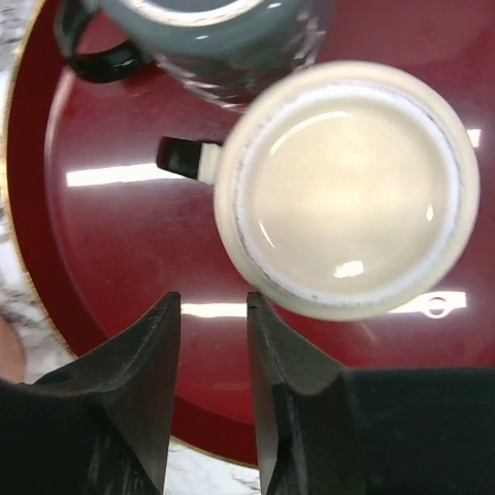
To get the red plate @ <116, 234> to the grey mug @ <228, 48>, which way does it have to go in the frame: down or up?
Up.
right or left: where does the red plate @ <116, 234> have to go to get to the cream mug @ <344, 175>?
Right.
With the cream mug @ <344, 175> as the fixed target, is the grey mug @ <228, 48> moved down or up in the image?
Down.
